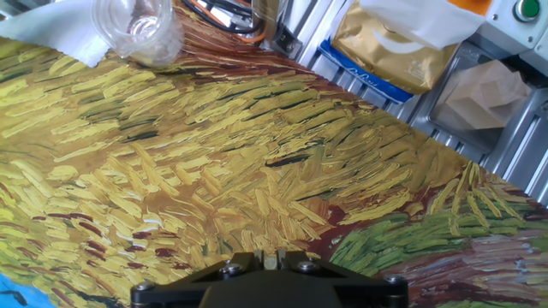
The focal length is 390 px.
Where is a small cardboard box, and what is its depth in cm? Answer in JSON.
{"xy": [484, 90], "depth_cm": 46.4}
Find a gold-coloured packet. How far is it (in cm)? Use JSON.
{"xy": [398, 47], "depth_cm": 46.1}
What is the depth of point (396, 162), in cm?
54.3
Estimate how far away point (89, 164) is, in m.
0.514
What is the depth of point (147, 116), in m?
0.519
